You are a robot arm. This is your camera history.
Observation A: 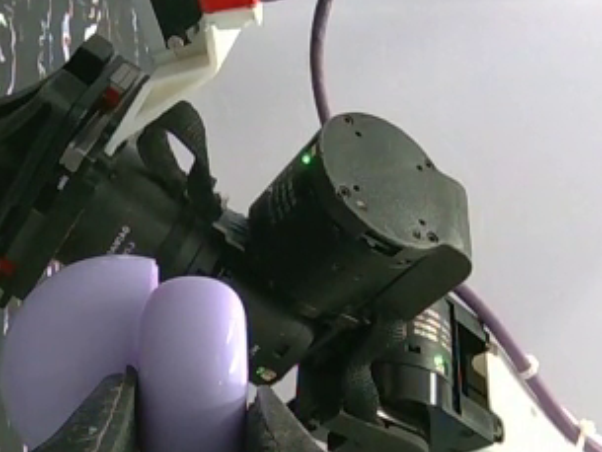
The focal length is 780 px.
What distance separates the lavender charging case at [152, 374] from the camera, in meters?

0.133 m

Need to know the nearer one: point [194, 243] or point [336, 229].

Point [336, 229]

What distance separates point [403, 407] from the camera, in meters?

0.318 m

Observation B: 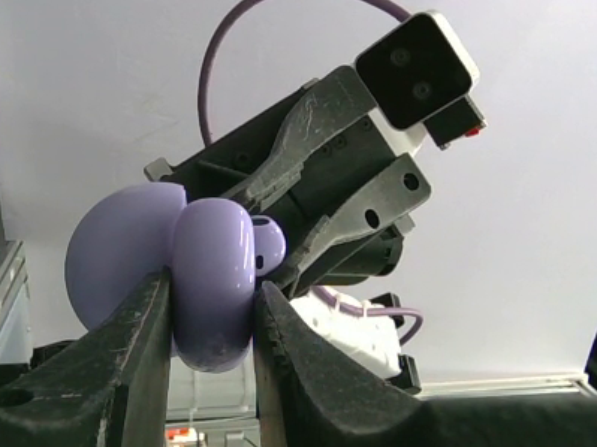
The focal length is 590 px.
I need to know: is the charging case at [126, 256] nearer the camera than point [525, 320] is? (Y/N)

Y

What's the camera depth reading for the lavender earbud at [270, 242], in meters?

0.153 m

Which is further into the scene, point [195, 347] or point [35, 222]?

Point [35, 222]

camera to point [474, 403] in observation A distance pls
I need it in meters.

0.345 m

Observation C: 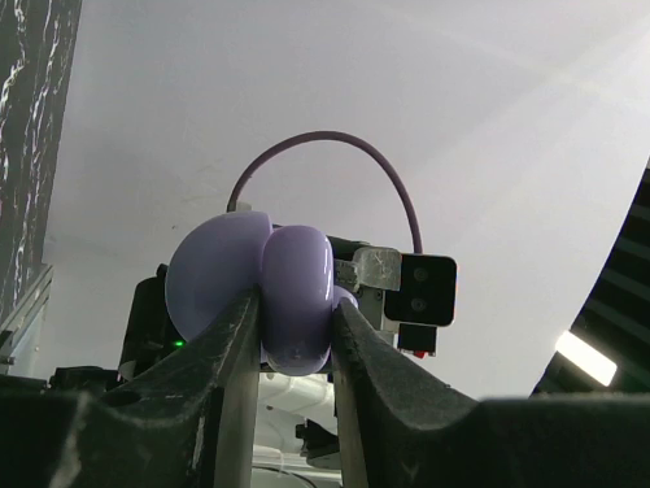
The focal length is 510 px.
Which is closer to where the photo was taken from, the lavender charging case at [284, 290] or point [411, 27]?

The lavender charging case at [284, 290]

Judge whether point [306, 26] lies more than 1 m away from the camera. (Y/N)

N

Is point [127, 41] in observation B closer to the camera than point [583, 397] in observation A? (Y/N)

Y

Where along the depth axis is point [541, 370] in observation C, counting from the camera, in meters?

1.018 m

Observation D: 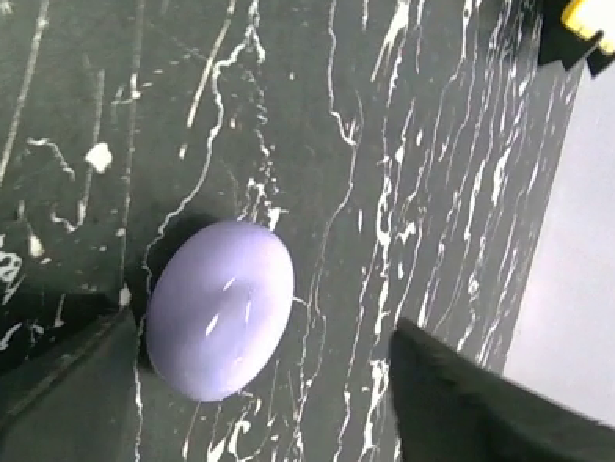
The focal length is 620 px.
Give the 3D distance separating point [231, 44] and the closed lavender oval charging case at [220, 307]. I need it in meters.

0.067 m

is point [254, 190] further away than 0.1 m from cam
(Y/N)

Y

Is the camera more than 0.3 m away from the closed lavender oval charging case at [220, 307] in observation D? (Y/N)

N

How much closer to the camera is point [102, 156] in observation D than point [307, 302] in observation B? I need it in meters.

0.304 m

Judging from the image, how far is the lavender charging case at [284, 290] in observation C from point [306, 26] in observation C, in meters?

0.674 m

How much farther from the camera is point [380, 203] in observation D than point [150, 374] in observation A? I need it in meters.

0.137 m

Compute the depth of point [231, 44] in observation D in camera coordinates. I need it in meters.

0.158 m

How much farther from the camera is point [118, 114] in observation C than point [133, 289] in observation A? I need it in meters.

0.545 m

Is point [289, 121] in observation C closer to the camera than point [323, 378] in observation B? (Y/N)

N

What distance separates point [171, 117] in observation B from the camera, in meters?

0.754 m

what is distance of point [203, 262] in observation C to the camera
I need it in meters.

0.150 m

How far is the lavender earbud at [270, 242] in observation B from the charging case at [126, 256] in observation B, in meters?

0.038 m

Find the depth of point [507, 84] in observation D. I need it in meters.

0.400 m

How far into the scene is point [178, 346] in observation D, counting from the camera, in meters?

0.145 m

